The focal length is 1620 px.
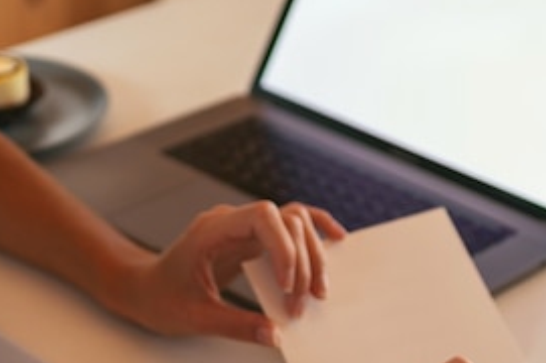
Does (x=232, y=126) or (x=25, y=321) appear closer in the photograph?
(x=25, y=321)

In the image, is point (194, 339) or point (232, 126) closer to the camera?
point (194, 339)

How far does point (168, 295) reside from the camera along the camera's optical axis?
114 cm

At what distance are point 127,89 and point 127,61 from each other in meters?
0.07

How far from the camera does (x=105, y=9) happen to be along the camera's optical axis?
3423 millimetres

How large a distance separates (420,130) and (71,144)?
0.30 meters

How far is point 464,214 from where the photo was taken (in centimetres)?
131

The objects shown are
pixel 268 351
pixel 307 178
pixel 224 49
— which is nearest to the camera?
pixel 268 351

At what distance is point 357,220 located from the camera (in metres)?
1.31

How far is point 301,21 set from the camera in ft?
4.91

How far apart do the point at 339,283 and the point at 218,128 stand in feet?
1.12

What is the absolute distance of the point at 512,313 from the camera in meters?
1.18

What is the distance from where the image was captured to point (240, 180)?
136 centimetres

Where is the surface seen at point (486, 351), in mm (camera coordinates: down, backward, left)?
(116, -1108, -146)

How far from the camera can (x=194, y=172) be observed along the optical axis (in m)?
1.37

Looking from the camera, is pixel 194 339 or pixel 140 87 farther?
pixel 140 87

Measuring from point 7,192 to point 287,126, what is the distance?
299 mm

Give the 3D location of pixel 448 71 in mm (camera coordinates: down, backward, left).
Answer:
(-94, -1406, -151)

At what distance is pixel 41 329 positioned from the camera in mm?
1153

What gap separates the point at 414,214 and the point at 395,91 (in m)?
0.17

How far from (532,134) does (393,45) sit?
0.18 m

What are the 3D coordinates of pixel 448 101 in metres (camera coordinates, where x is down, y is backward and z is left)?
(-0.07, -1.39, -0.15)

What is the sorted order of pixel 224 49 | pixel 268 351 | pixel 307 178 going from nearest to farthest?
pixel 268 351 < pixel 307 178 < pixel 224 49
